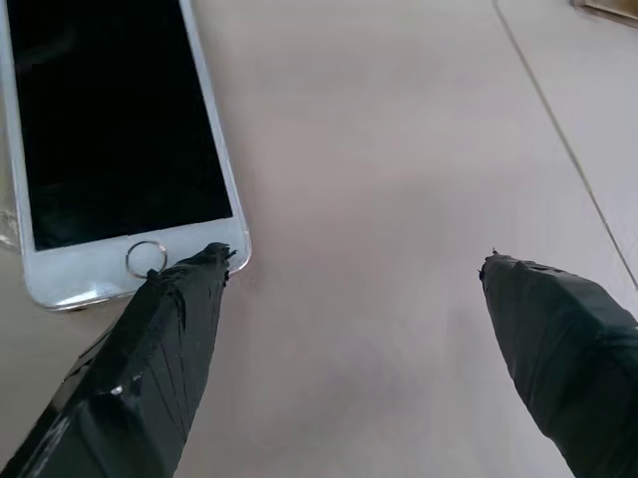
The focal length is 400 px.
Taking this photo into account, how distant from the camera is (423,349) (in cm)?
12.9

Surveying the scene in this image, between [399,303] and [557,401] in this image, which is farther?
[399,303]

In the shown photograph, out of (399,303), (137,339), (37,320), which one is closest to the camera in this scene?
(137,339)

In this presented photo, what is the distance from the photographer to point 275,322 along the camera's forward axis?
0.383 feet

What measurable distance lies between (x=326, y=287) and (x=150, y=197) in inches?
2.35

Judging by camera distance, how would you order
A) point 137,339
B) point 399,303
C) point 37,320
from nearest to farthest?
point 137,339
point 37,320
point 399,303

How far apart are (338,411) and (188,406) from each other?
0.185 feet

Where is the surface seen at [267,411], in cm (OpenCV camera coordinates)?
(-1.3, 4.7, 10.7)

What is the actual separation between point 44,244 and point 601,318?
119 millimetres

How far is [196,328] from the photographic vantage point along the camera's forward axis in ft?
0.25

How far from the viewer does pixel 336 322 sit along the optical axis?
12.5 centimetres

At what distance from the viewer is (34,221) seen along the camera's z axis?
0.322 ft

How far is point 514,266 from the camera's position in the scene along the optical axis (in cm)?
8.6

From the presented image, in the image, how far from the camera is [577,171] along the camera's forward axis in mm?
187

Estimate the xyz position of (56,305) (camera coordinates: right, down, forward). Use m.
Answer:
(-0.063, 0.016, 0.095)

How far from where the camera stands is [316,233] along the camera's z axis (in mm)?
134

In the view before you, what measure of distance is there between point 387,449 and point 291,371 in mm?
38

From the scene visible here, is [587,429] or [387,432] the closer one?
[587,429]

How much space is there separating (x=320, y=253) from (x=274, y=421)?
53 millimetres

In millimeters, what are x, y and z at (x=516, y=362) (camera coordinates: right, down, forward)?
(43, 26, 82)

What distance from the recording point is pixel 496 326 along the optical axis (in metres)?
0.09

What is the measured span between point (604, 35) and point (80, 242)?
272 millimetres

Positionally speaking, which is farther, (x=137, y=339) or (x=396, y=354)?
(x=396, y=354)
